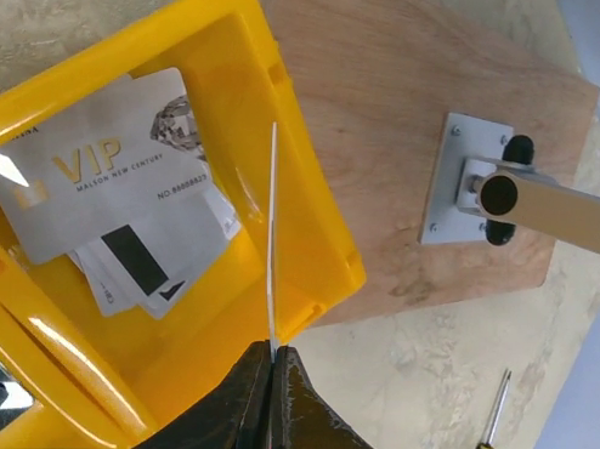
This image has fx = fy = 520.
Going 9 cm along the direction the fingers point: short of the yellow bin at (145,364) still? No
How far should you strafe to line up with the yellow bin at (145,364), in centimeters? Estimate: 7.1 cm to the left.
